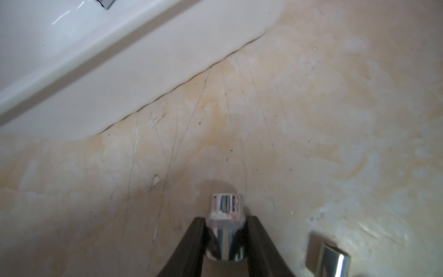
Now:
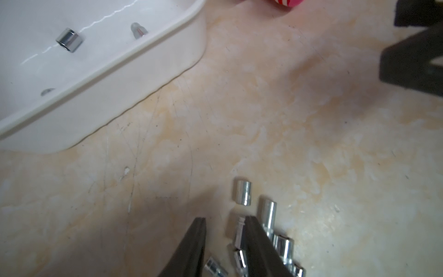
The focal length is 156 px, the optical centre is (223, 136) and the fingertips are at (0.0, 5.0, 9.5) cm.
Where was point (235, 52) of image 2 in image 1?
[334, 16]
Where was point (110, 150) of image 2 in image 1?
[138, 147]
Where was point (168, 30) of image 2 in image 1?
out of view
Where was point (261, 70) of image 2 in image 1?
[380, 50]
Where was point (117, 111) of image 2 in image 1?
[150, 97]
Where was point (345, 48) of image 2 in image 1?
out of view
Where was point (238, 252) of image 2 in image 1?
out of view
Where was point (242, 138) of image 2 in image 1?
[332, 166]
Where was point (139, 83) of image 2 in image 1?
[184, 59]
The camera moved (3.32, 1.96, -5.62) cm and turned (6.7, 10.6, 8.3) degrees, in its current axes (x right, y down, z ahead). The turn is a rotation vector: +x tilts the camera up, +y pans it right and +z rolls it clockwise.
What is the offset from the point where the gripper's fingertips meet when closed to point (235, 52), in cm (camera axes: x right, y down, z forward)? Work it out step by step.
Same point in image 1: (334, 16)
Lens distortion: small
With the camera's turn undone = (334, 16) rotated by (-6.7, -10.6, -8.3) degrees = (275, 42)
Disparity in x = 275 - 235 = 40 px
Pixels from centre = 275 - 223 = 52 px
Depth = (focal length * move right - pixels from centre * move ahead) / disparity = (156 * 3.32 - 52 * (-5.62)) / 40 = (517.92 - (-292.24)) / 40 = 810.16 / 40 = 20.3 cm
Right of the camera ≈ 1.6 cm
Down from the camera ≈ -10.4 cm
Offset = (right, down, depth) - fingertips = (1.6, -10.4, 20.3) - (0.0, 5.0, 9.5) = (1.6, -15.4, 10.8) cm
Would the fingertips close on that exact spot? no
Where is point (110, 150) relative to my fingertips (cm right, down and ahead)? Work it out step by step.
Same point in image 1: (138, 147)
Lens distortion: small
With the camera's turn undone = (138, 147) rotated by (-6.7, -10.6, -8.3) degrees = (98, 185)
Disparity in y = 185 - 150 = 35 px
Pixels from centre = 185 - 136 = 49 px
Depth = (focal length * move down - pixels from centre * move ahead) / disparity = (156 * 1.96 - 49 * (-5.62)) / 35 = (305.76 - (-275.38)) / 35 = 581.14 / 35 = 16.6 cm
Right of the camera ≈ -12.1 cm
Down from the camera ≈ 1.3 cm
Offset = (right, down, depth) - fingertips = (-12.1, 1.3, 16.6) - (0.0, 5.0, 9.5) = (-12.1, -3.7, 7.1) cm
Would the fingertips close on that exact spot? no
